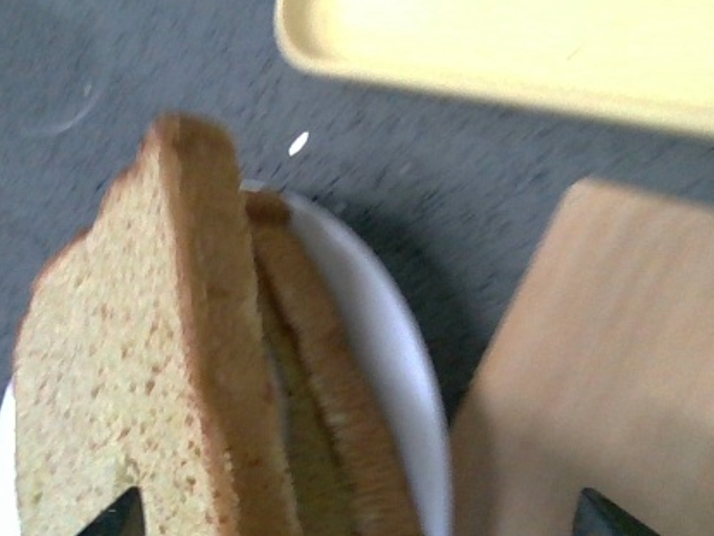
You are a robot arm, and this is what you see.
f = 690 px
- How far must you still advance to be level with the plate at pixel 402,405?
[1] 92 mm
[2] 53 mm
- [2]
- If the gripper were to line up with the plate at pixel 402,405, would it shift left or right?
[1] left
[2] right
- [2]
